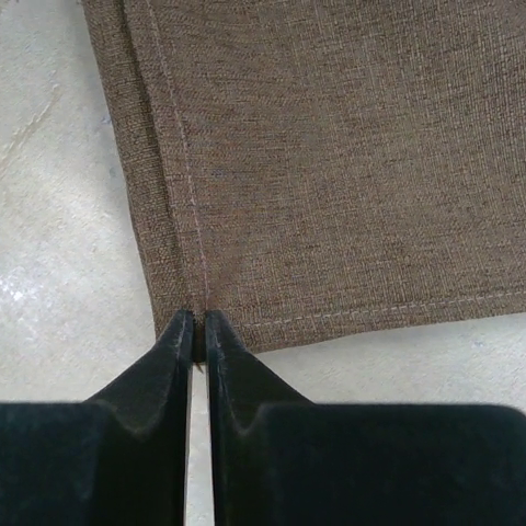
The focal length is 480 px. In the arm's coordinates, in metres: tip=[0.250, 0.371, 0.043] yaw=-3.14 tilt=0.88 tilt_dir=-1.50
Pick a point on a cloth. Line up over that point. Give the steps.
Cloth: pixel (390, 153)
Spot straight below the gripper: (206, 308)
Gap right in the picture ≈ 0.068 m
Gap up in the picture ≈ 0.057 m
Picture right, in the arm's axes = (cos(yaw), sin(yaw)) = (cos(-3.14), sin(-3.14)) = (-1.000, -0.002)
Picture up, in the arm's axes = (-sin(yaw), cos(yaw)) = (0.002, -1.000)
Move = gap right × picture right + gap up × picture up = 0.068 × (-1.000, -0.002) + 0.057 × (0.002, -1.000) = (-0.068, -0.057) m
Target = tip + move = (0.250, 0.371) + (-0.068, -0.057) = (0.182, 0.314) m
Length of the move = √((-0.068)² + (-0.057)²) = 0.089 m
Lined up before the move (within 0.02 m)? 0.089 ≥ 0.02, so no
